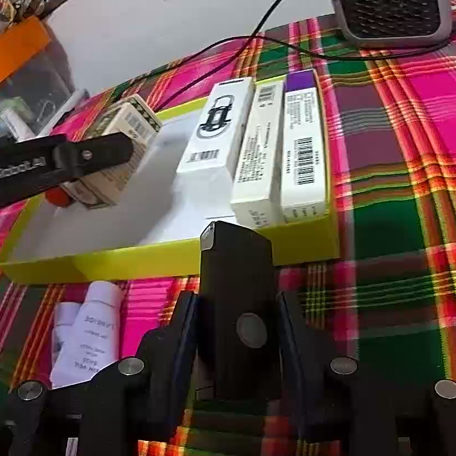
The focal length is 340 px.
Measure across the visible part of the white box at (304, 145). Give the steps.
Physical size ≈ 2.2 cm
Edge pixels: (282, 146), (323, 145)
Size in pixels = √((323 − 282)² + (146 − 145)²) = 41 px
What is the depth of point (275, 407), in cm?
13.2
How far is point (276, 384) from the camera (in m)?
0.104
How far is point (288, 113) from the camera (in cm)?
20.5
